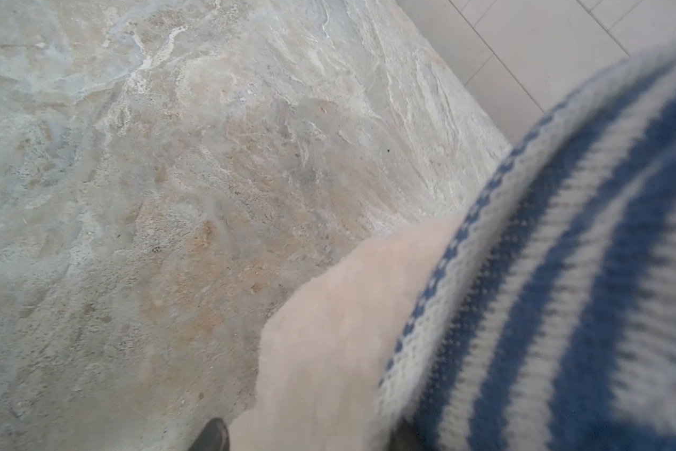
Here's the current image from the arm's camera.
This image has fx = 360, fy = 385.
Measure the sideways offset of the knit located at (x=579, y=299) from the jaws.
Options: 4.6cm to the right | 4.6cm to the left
4.6cm to the right

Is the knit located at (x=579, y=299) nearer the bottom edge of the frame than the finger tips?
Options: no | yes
no

